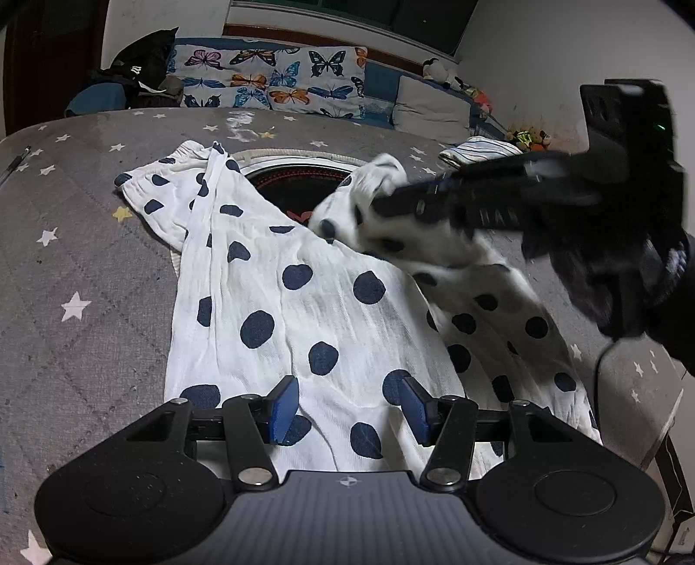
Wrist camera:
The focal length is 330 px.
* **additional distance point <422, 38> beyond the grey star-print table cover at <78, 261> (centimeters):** 198
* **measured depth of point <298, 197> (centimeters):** 31
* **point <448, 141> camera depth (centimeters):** 189
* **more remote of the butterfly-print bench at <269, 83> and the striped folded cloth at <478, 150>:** butterfly-print bench
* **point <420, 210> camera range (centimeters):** 20
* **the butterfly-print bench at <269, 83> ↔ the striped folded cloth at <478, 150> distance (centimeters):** 144
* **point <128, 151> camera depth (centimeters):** 29
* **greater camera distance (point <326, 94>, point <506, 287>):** point <326, 94>
